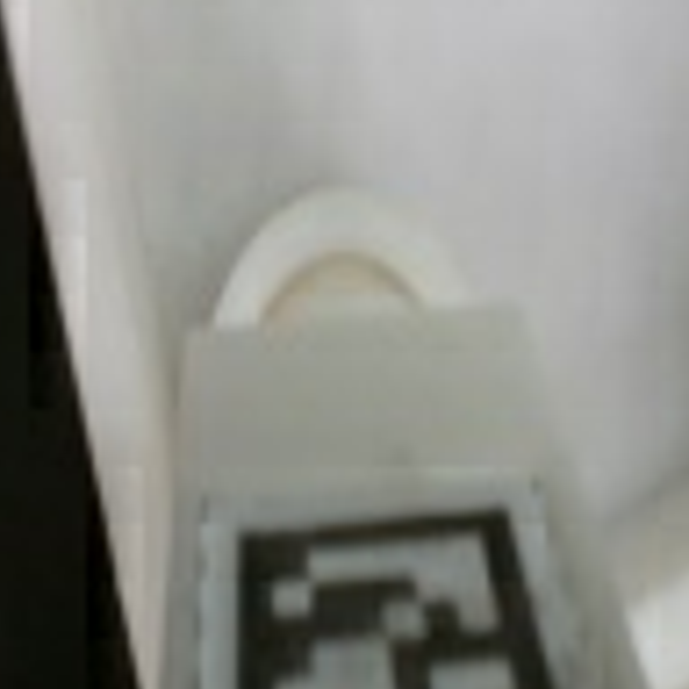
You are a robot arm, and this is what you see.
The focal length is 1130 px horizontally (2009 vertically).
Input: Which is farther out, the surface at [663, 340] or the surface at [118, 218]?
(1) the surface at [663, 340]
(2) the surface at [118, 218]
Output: 1
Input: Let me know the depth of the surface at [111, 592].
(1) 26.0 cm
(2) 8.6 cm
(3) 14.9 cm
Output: 3
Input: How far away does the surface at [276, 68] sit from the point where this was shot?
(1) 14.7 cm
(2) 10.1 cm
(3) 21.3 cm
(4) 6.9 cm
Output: 1
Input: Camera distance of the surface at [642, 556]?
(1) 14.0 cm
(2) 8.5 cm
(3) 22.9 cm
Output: 1
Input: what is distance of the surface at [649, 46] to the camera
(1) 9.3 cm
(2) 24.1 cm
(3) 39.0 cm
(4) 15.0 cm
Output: 4
